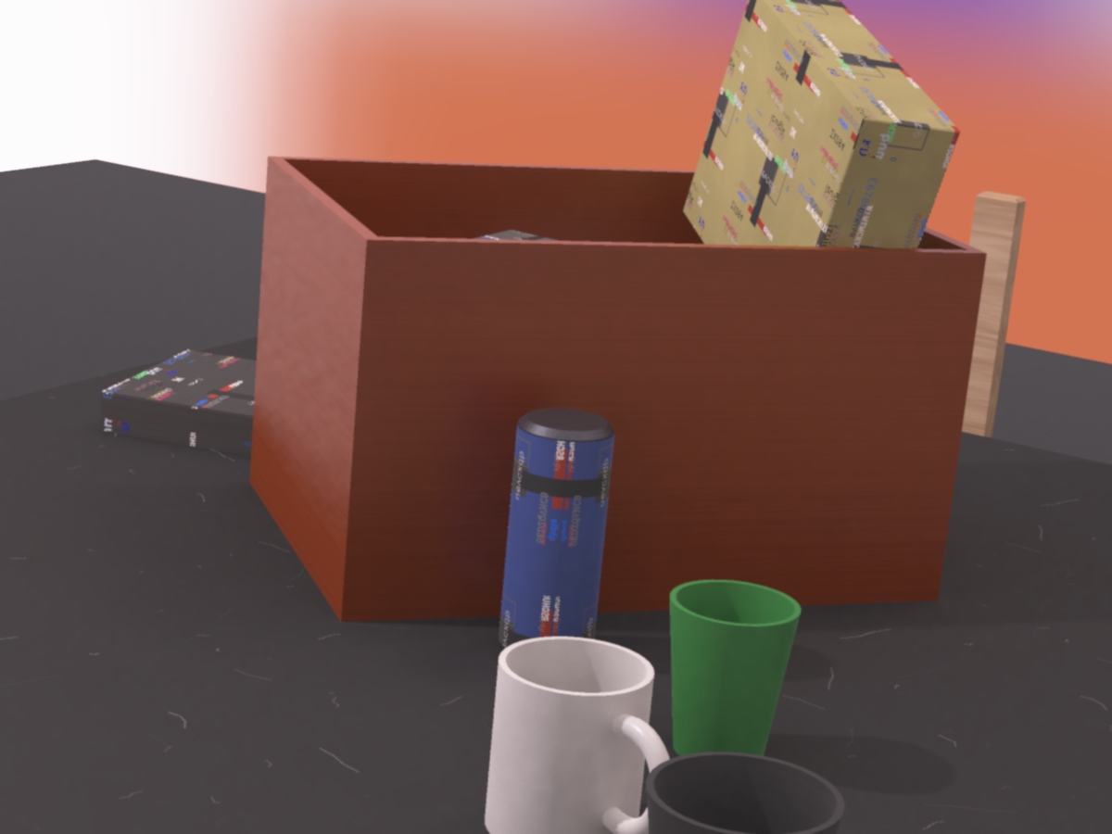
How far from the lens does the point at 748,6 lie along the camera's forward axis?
1.447 metres

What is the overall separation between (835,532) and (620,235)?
28.9 cm

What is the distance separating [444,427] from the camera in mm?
1269

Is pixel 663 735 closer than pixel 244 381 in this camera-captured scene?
Yes

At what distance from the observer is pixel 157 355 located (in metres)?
5.064

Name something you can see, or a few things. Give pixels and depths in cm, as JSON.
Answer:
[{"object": "can", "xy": [556, 525], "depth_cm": 122.1}, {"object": "box", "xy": [817, 137], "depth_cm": 133.8}]

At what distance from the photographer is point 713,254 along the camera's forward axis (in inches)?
50.90

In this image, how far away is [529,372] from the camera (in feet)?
4.189

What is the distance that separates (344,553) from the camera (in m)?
1.274

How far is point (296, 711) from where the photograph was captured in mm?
1155

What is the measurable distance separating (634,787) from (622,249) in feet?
1.176

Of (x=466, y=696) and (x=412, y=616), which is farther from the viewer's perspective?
(x=412, y=616)

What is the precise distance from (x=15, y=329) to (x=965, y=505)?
388.4 cm

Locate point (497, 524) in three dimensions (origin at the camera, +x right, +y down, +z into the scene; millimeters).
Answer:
(-34, 62, 1297)

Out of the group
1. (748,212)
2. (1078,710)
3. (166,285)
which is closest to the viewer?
(1078,710)

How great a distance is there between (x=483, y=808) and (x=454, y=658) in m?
0.188

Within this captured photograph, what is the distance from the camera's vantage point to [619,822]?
1011 mm

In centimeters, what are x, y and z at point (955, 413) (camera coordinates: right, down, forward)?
(24.2, -0.2, 137.5)
